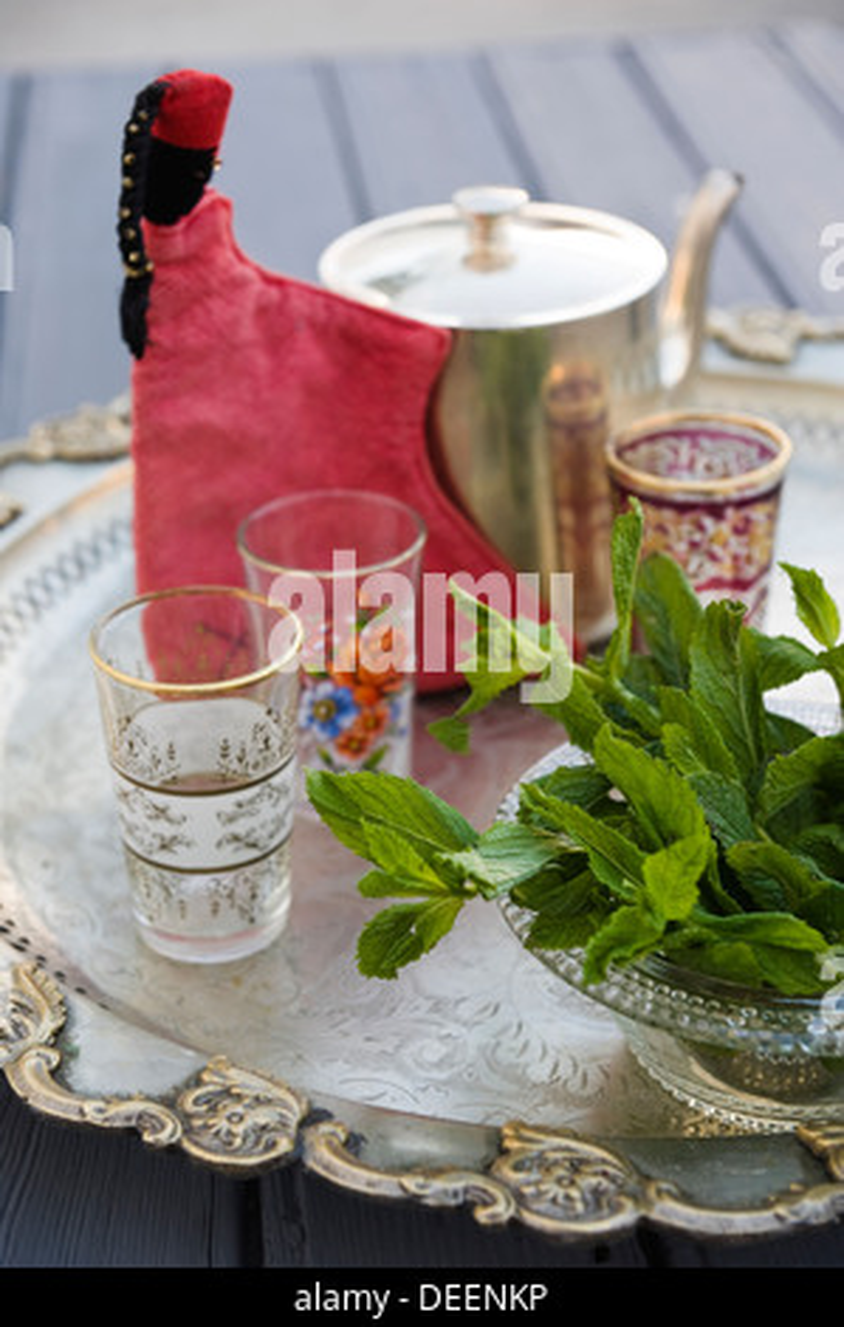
How far does the silver teapot at pixel (540, 357) lie from the point of view of this shot?
1. 132.8 cm 2. 83.8 cm
2
Give the depth of the pink patterned cup at pixel (707, 495) relative to the camera.
1. 83.0 cm 2. 324.7 cm 3. 164.2 cm
1
How far into the scene is the black tassel at pixel (151, 199), counting from the camera?
1. 81.1 cm 2. 164.5 cm
1
Which is closer to where the photo was taken from, pixel (777, 340) or the teapot lid at pixel (495, 261)?
1. the teapot lid at pixel (495, 261) 2. pixel (777, 340)
1
Determine whether pixel (26, 599) or pixel (165, 978) is closer to the camera.
1. pixel (26, 599) 2. pixel (165, 978)
2
From where this photo was taken, how far away is the small clear glass at pixel (201, 763)?
1. 120.1 cm 2. 75.2 cm
2
What distance is pixel (647, 899) from the camera at?
1. 64.4 cm 2. 30.0 cm
1
